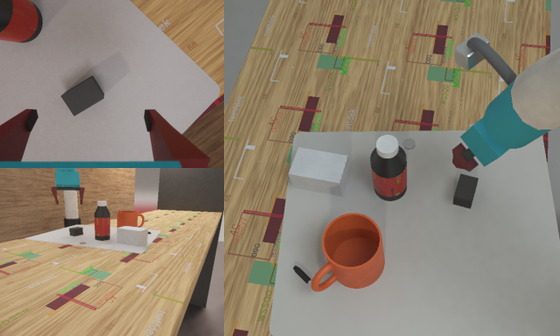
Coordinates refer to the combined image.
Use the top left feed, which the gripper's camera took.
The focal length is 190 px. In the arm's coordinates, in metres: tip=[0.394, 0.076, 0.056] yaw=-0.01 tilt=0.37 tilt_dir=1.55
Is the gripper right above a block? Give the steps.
Block: pixel (83, 95)
Spot straight below the gripper: (97, 90)
Gap right in the picture: about -0.017 m
Gap up in the picture: about -0.005 m
Picture right, in the arm's axes = (cos(yaw), sin(yaw)) = (cos(-0.01), sin(-0.01)) = (1.000, -0.010)
Picture up, in the arm's axes = (-sin(yaw), cos(yaw)) = (0.010, 1.000)
Move = gap right * picture right + gap up * picture up = -0.017 * (1.000, -0.010) + (-0.005) * (0.010, 1.000) = (-0.017, -0.005) m
Target = tip + move = (0.394, 0.076) + (-0.017, -0.005) = (0.377, 0.071) m
Distance to move = sqrt((-0.017)^2 + (-0.005)^2) = 0.018 m
Lined up (within 0.02 m)? 0.018 < 0.02, so yes
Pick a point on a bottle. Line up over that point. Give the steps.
Bottle: pixel (2, 19)
Spot straight below the gripper: (97, 90)
Gap right in the picture: about -0.071 m
Gap up in the picture: about 0.066 m
Picture right, in the arm's axes = (cos(yaw), sin(yaw)) = (cos(-0.01), sin(-0.01)) = (1.000, -0.010)
Picture up, in the arm's axes = (-sin(yaw), cos(yaw)) = (0.010, 1.000)
Move = gap right * picture right + gap up * picture up = -0.071 * (1.000, -0.010) + 0.066 * (0.010, 1.000) = (-0.070, 0.067) m
Target = tip + move = (0.394, 0.076) + (-0.070, 0.067) = (0.324, 0.143) m
Distance to move = sqrt((-0.070)^2 + 0.067^2) = 0.097 m
Lined up to begin with (within 0.02 m)? 0.097 >= 0.02, so no
